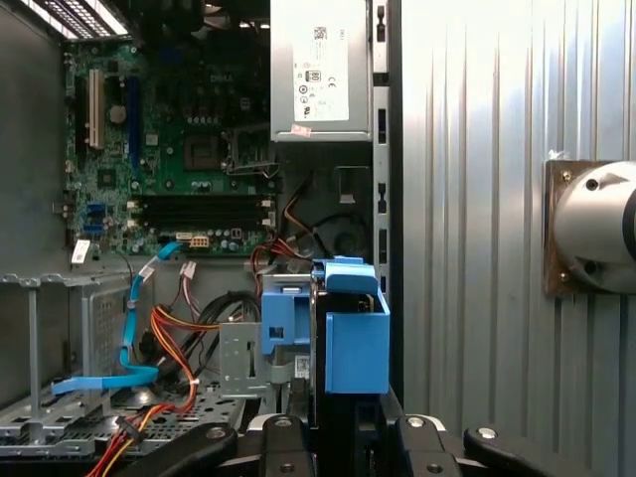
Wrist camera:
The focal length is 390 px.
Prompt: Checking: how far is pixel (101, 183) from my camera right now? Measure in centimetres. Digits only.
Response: 44.6

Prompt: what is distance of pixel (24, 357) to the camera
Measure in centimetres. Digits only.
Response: 38.5

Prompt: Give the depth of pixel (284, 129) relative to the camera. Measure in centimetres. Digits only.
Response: 30.8

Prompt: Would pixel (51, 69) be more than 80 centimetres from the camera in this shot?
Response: no

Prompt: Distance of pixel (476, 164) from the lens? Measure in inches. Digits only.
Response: 18.5

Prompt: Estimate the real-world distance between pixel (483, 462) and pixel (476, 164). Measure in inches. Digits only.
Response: 16.8

